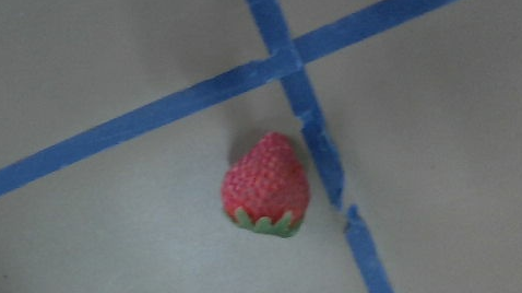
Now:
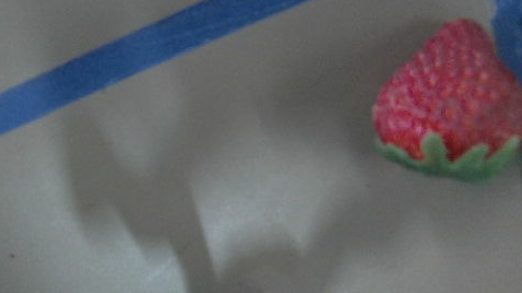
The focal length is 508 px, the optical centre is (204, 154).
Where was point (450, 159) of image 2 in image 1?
[253, 223]
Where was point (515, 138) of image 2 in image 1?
[290, 212]
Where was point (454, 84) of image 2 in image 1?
[254, 179]
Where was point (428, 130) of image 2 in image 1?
[239, 206]
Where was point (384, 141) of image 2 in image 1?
[223, 210]
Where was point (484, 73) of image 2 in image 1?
[272, 172]
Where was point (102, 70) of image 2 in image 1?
[56, 159]
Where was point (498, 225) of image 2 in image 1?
[329, 262]
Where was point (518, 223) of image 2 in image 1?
[342, 261]
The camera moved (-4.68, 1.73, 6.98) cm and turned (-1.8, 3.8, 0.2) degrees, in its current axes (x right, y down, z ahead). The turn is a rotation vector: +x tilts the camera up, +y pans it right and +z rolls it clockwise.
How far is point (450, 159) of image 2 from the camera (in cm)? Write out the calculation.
Match in image 1: (253, 223)
Lens distortion: small
Without the rotation = (253, 223) rotated by (1.8, -3.8, -0.2) degrees = (219, 206)
Disparity in x = 219 - 450 = -231 px
Pixels from centre = 219 - 204 = 15 px
Depth = (focal length * move right - pixels from centre * move ahead) / disparity = (508 * (-4.68) - 15 * 6.98) / (-231) = (-2377.44 - 104.7) / (-231) = -2482.14 / (-231) = 10.7 cm
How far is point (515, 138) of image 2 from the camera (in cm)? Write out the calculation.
Match in image 1: (290, 212)
Lens distortion: small
Without the rotation = (290, 212) rotated by (1.8, -3.8, -0.2) degrees = (256, 195)
Disparity in x = 256 - 515 = -259 px
Pixels from centre = 256 - 204 = 52 px
Depth = (focal length * move right - pixels from centre * move ahead) / disparity = (508 * (-4.68) - 52 * 6.98) / (-259) = (-2377.44 - 362.96) / (-259) = -2740.4 / (-259) = 10.6 cm
